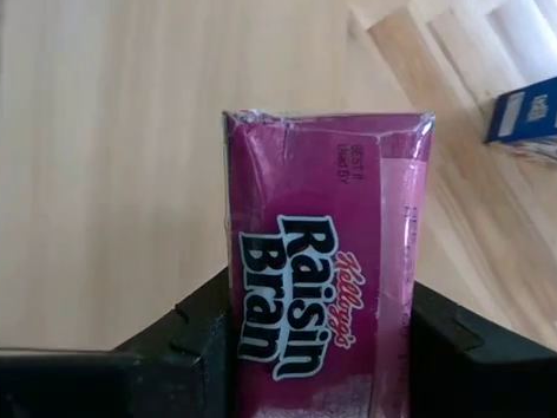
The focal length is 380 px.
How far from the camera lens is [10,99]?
21.4 centimetres

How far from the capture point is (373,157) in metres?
0.069

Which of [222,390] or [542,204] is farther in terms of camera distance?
[542,204]

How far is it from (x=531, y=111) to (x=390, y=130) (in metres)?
0.254

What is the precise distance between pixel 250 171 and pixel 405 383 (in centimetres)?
5.1

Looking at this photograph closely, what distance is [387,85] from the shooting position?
0.965ft

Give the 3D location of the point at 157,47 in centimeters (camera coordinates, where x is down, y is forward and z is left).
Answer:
(-9.5, 22.5, 7.1)

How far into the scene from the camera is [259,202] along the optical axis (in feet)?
0.226

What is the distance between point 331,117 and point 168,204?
0.582ft

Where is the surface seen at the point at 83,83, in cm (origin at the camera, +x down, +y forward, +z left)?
(-7.3, 21.9, 11.3)

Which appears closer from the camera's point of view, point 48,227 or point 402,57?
point 48,227

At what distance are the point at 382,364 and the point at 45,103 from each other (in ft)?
0.751

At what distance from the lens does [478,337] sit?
0.063 m

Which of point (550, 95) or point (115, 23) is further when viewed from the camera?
point (550, 95)

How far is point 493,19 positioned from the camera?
304 millimetres

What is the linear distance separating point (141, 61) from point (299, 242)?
199mm

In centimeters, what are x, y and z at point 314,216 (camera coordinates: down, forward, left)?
(0.1, 6.9, -0.6)

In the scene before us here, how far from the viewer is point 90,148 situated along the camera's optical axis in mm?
222

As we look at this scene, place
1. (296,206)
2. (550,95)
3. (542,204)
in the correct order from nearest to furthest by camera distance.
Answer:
(296,206), (550,95), (542,204)

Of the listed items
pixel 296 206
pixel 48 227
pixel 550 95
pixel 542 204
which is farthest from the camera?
pixel 542 204

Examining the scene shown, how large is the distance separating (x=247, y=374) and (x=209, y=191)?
0.171 meters

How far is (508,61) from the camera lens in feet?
1.009

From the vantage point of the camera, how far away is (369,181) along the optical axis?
6.9cm
